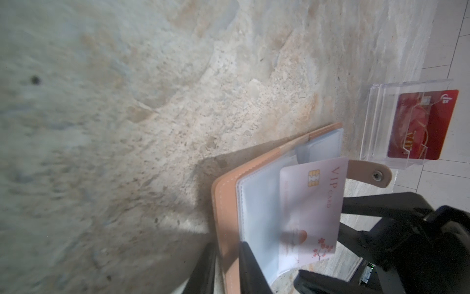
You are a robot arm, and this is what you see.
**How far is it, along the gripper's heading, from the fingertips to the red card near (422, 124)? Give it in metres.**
0.142 metres

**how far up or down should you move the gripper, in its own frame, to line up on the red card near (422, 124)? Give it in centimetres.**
up: 2.5 centimetres

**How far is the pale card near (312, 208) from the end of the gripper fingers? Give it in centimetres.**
6.8 centimetres

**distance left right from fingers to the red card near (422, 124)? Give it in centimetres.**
right: 25.6 centimetres

